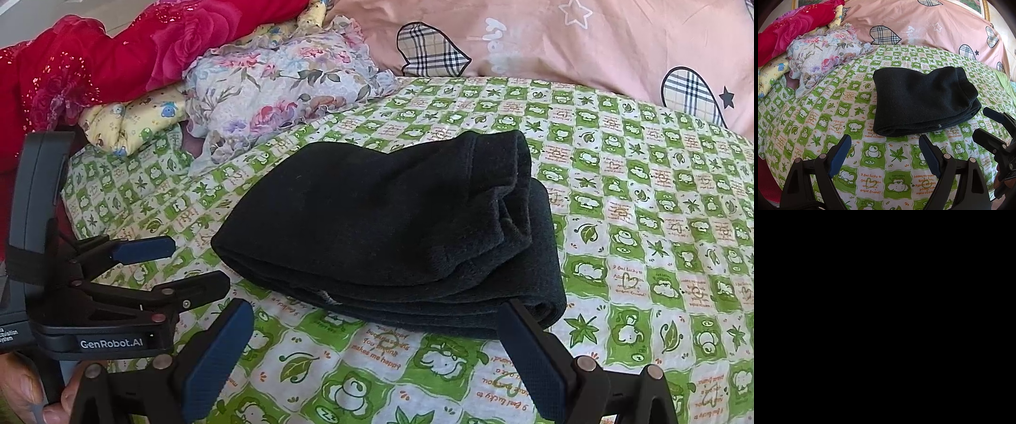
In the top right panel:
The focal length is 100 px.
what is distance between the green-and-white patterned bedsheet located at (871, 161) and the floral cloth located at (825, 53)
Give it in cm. 41.2 cm
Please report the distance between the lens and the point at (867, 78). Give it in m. 0.304 m
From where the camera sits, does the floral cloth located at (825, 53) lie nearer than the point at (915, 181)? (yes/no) no
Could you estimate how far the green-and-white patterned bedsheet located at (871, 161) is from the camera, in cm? 13.6 cm
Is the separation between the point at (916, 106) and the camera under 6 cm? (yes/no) no
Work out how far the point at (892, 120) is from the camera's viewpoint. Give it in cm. 13.6 cm
